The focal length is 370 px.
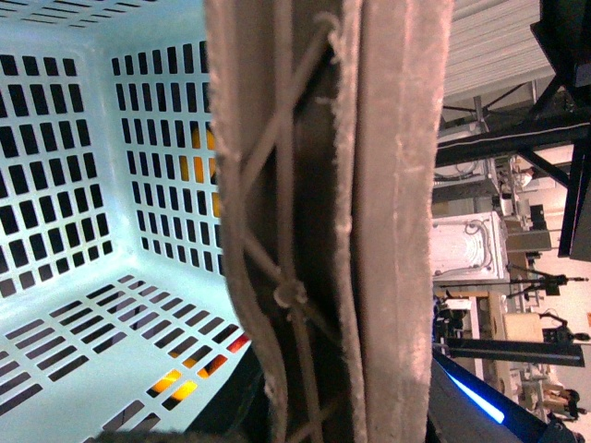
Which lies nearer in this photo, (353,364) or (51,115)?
(353,364)

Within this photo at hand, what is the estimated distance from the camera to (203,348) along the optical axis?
0.278m

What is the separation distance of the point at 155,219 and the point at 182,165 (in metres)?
0.067

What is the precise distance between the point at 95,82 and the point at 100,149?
0.055 metres

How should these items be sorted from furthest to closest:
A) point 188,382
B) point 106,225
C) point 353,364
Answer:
point 106,225 > point 188,382 > point 353,364

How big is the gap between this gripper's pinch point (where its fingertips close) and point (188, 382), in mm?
188

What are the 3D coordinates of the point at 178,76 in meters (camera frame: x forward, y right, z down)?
(0.274, -0.087, -0.113)

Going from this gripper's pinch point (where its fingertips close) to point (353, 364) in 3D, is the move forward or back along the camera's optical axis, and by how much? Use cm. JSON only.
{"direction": "back", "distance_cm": 2.5}

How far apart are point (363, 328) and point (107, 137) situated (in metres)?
0.313

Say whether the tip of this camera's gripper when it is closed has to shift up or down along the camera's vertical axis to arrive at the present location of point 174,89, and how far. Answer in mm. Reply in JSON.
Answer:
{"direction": "up", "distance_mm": 127}

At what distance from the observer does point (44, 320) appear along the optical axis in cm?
29.2

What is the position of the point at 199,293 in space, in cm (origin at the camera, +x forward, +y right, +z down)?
(32.2, -8.3, 5.9)

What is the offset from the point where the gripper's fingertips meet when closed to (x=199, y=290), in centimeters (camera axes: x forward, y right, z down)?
(22.4, -9.3, 3.5)

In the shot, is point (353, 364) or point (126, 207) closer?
point (353, 364)

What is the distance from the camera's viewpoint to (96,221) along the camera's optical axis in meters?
0.333

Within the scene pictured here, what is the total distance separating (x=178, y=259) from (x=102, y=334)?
89 mm

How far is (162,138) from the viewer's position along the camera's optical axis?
0.304 metres

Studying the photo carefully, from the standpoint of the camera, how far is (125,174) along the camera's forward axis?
33.2 cm

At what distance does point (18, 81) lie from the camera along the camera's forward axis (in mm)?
261

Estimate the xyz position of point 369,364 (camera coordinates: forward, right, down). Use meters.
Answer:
(0.078, 0.016, 0.029)

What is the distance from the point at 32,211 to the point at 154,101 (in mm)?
130

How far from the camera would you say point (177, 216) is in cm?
32.9

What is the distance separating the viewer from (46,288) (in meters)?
0.310

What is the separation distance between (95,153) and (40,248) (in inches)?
3.58

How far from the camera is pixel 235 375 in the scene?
0.087 meters

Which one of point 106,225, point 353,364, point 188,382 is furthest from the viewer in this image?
point 106,225

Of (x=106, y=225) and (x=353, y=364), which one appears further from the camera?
(x=106, y=225)
